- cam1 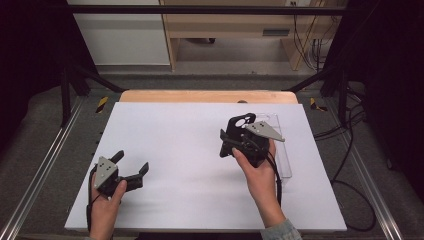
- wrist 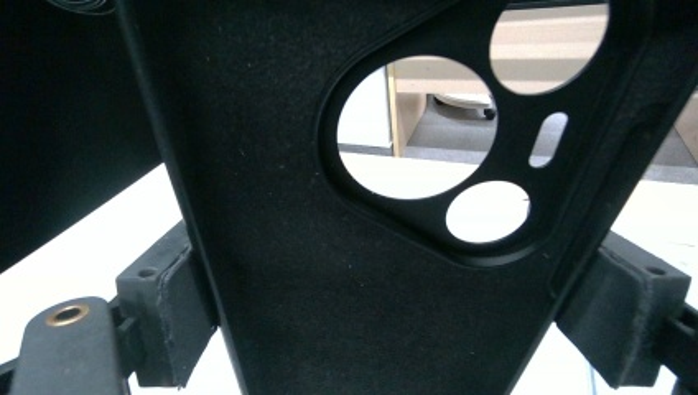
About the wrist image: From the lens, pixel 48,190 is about 1.137 metres away.
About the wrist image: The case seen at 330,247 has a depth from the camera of 0.069 metres.
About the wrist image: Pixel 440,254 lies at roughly 0.069 metres from the camera.
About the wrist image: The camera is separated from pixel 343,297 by 0.075 metres.
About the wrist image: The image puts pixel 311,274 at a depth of 0.072 metres.
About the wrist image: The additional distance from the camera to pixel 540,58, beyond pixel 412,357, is 1.132 metres.
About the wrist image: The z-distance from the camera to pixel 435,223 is 0.068 metres.
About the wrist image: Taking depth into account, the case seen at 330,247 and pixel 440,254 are 0.021 metres apart.
